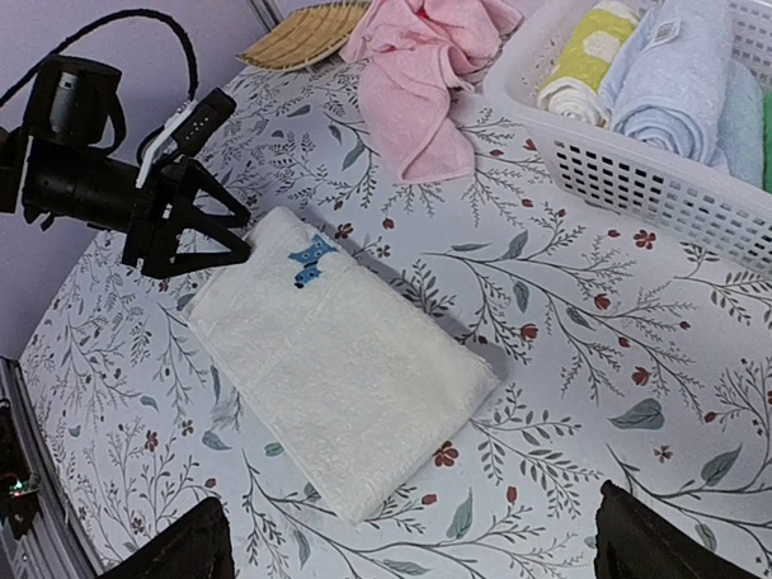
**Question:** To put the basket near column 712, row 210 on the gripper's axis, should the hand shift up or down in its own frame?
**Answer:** Up.

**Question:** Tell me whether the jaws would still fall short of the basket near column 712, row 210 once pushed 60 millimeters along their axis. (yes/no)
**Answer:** Yes.

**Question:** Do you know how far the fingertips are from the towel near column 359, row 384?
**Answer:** 182 millimeters.

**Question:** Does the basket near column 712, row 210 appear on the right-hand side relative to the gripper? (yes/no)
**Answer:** Yes.

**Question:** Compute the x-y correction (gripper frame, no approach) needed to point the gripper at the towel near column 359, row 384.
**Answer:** 32 millimeters left and 76 millimeters down.

